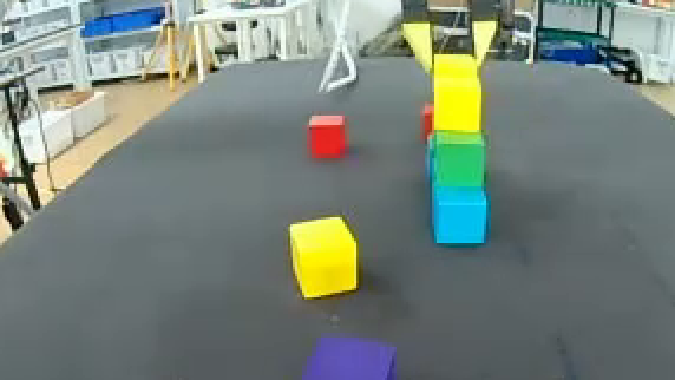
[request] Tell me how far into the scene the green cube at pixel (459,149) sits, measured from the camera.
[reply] Roughly 30.0 centimeters
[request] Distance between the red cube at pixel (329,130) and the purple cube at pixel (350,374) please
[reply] Roughly 29.0 centimeters
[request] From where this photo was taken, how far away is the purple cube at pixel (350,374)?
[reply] Roughly 17.5 centimeters
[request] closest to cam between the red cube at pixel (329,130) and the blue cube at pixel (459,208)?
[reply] The blue cube
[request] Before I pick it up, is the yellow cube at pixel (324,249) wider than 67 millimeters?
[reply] No
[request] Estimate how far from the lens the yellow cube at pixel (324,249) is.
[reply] Roughly 25.4 centimeters
